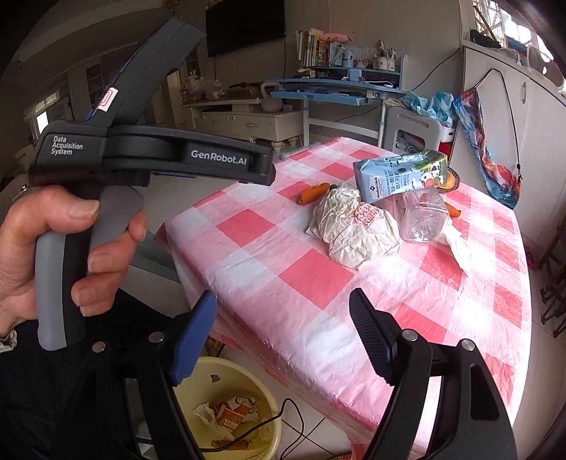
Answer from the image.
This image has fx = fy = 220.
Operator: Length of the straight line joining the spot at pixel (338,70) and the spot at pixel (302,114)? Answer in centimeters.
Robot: 46.3 cm
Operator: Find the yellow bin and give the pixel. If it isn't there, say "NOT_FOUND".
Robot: (226,400)
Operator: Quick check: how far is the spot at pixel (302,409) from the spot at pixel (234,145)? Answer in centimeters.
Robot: 56.6 cm
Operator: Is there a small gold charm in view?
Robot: No
